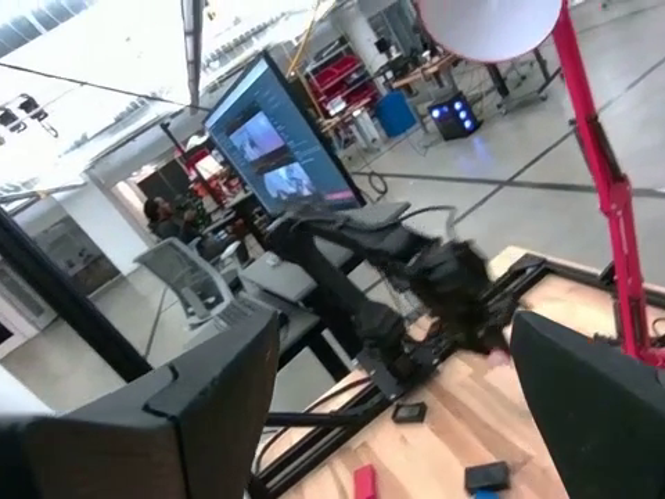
Query: At what distance from the camera does the spot at pixel <273, 68> appear (cm)?
Result: 100.4
Query: The spot at pixel <315, 219> is how far from the camera (cm)?
Result: 75.7
Query: Nearer to camera: the spot at pixel <295, 397>, or the spot at pixel <32, 132>?
Result: spot at pixel <295, 397>
Query: Depth to the spot at pixel <288, 132>, please. (Unit: cm)
Result: 115.3
Query: Is the spot at pixel <223, 362> in excess of 20 centimeters from the lens? Reply YES or NO.
Result: NO
Query: Say how far the spot at pixel <288, 132> is from the spot at pixel <223, 362>. (Unit: cm)
Result: 112.6
Query: How far apart, point to point, are the spot at pixel <295, 397> and the spot at pixel <32, 132> (cm)?
Result: 423.9
Query: how far apart the spot at pixel <273, 68> and the spot at pixel <383, 121>
(Unit: cm)
Result: 546.0
